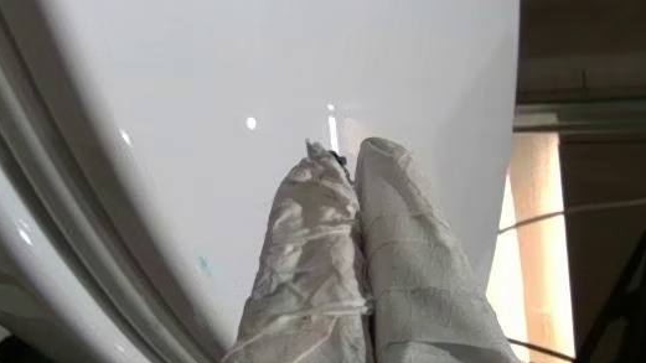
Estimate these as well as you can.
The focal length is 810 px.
1. Which lies at the greater depth: point (67, 217) or point (494, 122)?
point (494, 122)
2. How far does the camera sit from point (634, 200) (centimetres)?
~141.2 centimeters
3. Please tell me the depth of point (98, 174) as seen from the camera. I need it in centimetres.
~18.3 centimeters
4. Roughly how far is point (98, 174) from point (194, 236) in the actual scene (centimetres)?
~3.4 centimeters
5. If you measured straight from point (634, 200) to point (494, 122) with a ruler, what would you get (centimetres)?
~106.2 centimeters
